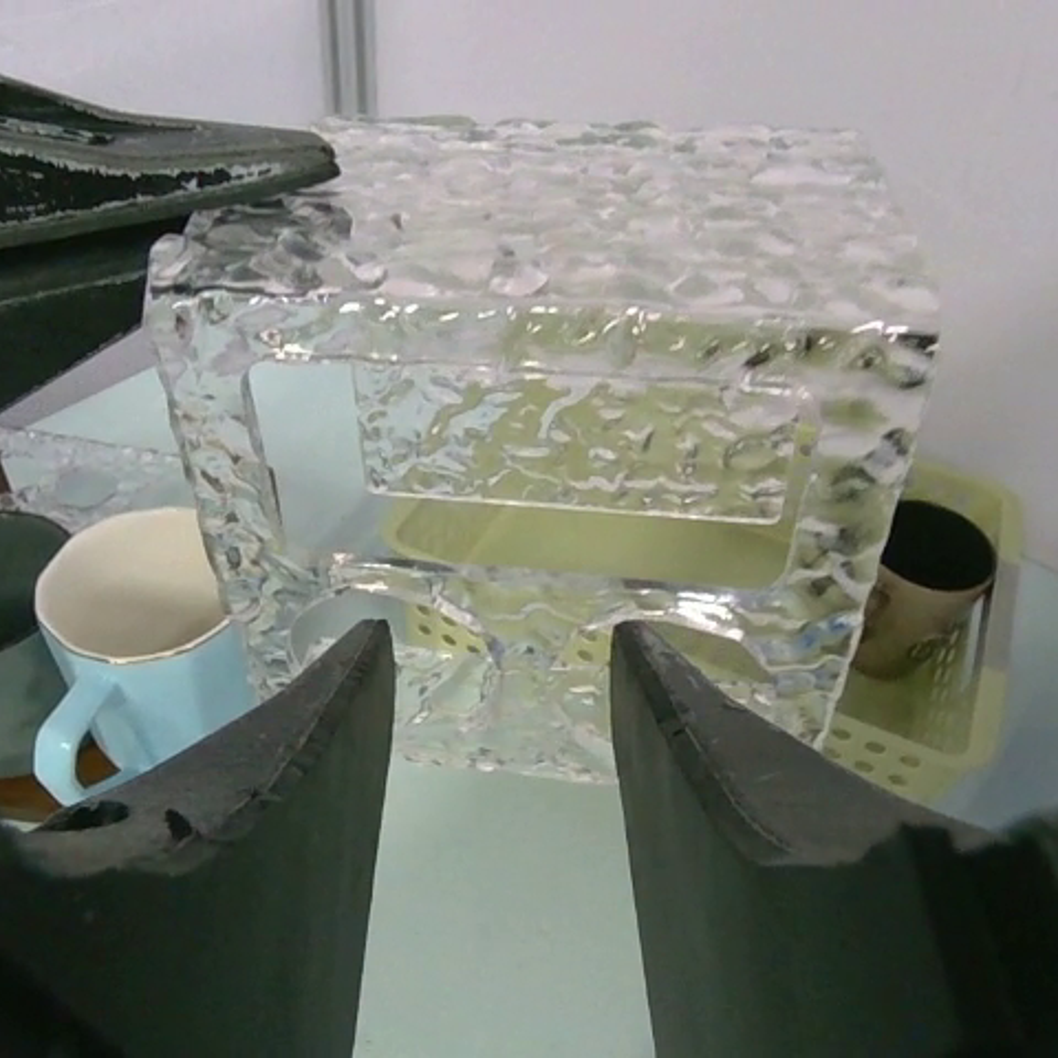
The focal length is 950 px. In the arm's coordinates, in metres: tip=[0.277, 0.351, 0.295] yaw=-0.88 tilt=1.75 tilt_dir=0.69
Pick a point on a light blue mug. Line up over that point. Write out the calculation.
Light blue mug: pixel (146, 640)
Where the gripper would land: (497, 641)
Offset right in the picture: about -0.136 m
Offset up in the picture: about 0.146 m
Picture right, in the arm's axes = (cos(yaw), sin(yaw)) = (cos(-0.88), sin(-0.88)) = (0.637, -0.771)
Picture up, in the arm's axes = (-sin(yaw), cos(yaw)) = (0.771, 0.637)
Move = offset right * picture right + offset up * picture up = -0.136 * (0.637, -0.771) + 0.146 * (0.771, 0.637) = (0.026, 0.198) m
Goal = tip + move = (0.277, 0.351) + (0.026, 0.198) = (0.303, 0.549) m
Distance to move = sqrt(0.026^2 + 0.198^2) = 0.200 m
Already lined up (within 0.02 m)? 0.200 >= 0.02, so no
